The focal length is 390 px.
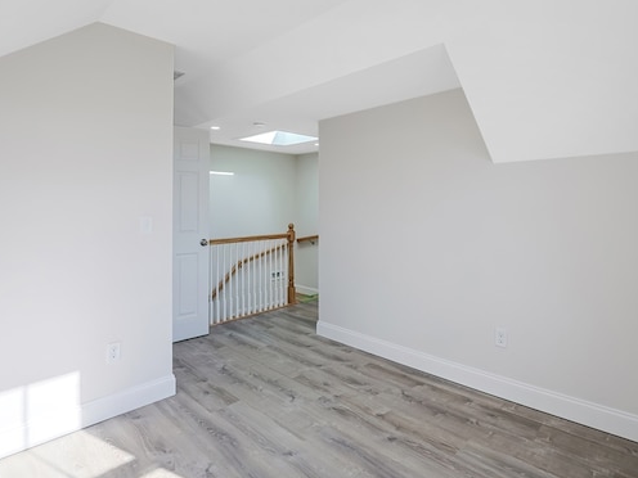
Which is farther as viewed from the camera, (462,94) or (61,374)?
(462,94)

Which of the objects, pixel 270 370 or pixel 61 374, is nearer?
pixel 61 374

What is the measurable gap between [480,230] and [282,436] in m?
1.93

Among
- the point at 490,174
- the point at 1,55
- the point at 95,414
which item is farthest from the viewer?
the point at 490,174

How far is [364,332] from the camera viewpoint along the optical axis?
12.0 feet

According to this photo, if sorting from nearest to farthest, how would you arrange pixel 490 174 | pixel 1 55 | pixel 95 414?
pixel 1 55
pixel 95 414
pixel 490 174

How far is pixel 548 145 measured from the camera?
2.42 meters

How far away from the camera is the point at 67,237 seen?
219 centimetres

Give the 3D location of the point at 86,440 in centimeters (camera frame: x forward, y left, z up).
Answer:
(216, 131, -113)

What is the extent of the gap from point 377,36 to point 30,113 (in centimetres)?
199

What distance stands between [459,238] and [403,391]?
1200 mm

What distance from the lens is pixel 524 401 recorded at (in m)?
2.70

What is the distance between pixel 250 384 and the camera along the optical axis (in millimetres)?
2897

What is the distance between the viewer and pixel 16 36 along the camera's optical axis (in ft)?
5.68

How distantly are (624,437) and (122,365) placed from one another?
302 centimetres

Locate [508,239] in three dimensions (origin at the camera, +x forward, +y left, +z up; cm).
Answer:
(274, -130, 0)

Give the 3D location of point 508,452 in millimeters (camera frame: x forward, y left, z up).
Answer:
(2169, -1014, -1147)

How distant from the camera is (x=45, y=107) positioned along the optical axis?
208 cm

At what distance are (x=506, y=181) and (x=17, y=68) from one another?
9.98 feet

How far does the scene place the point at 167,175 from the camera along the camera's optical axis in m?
2.62

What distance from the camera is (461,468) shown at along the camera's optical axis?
80.0 inches

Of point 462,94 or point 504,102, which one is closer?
point 504,102

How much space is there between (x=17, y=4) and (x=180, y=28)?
44.0 inches
